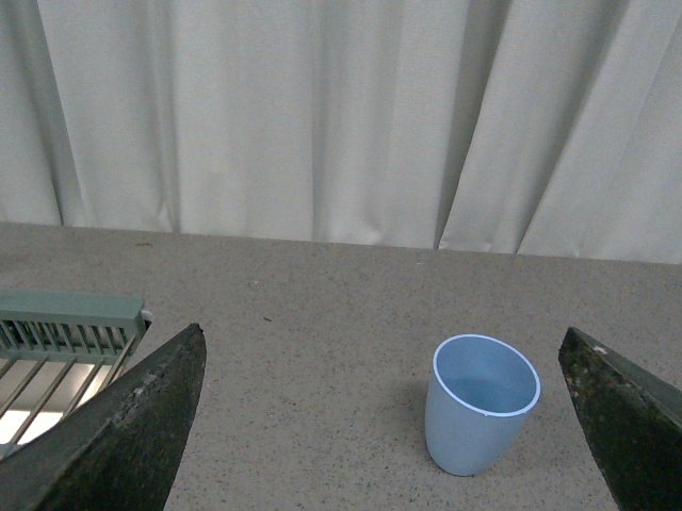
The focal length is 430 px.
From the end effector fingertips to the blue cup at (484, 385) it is 307 millimetres.
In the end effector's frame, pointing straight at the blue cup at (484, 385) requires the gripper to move down.
